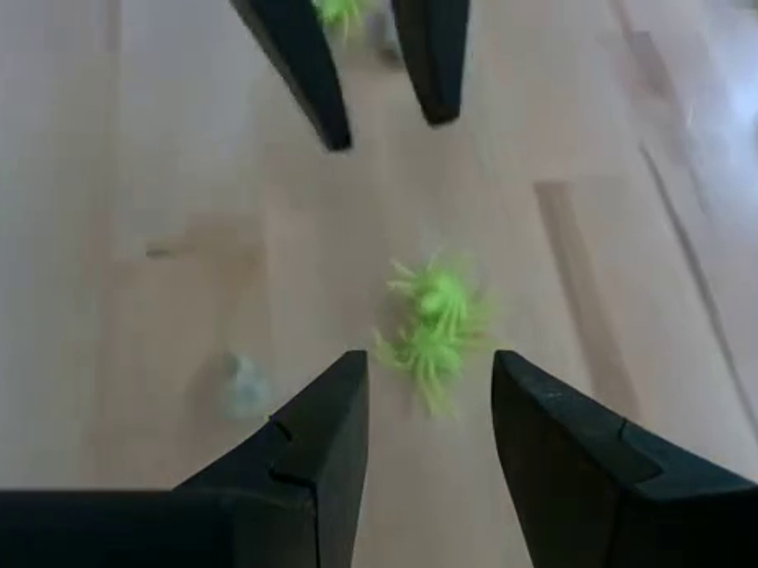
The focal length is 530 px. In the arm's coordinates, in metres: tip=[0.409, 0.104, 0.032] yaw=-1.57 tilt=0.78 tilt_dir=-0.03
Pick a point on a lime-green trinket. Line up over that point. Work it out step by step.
Lime-green trinket: pixel (433, 328)
Spot straight below the gripper: (426, 415)
Gap right in the image ≈ 0.002 m
Gap up in the image ≈ 0.023 m
Image right, in the arm's axes = (cos(yaw), sin(yaw)) = (cos(-1.57), sin(-1.57)) = (0.001, -1.000)
Image up, in the arm's axes = (-sin(yaw), cos(yaw)) = (1.000, 0.001)
Move = gap right * image right + gap up * image up = 0.002 * (0.001, -1.000) + 0.023 * (1.000, 0.001) = (0.023, -0.002) m
Goal = tip + move = (0.409, 0.104) + (0.023, -0.002) = (0.432, 0.102) m
Distance to move = sqrt(0.023^2 + (-0.002)^2) = 0.023 m
Already lined up (within 0.02 m)? 0.023 >= 0.02, so no
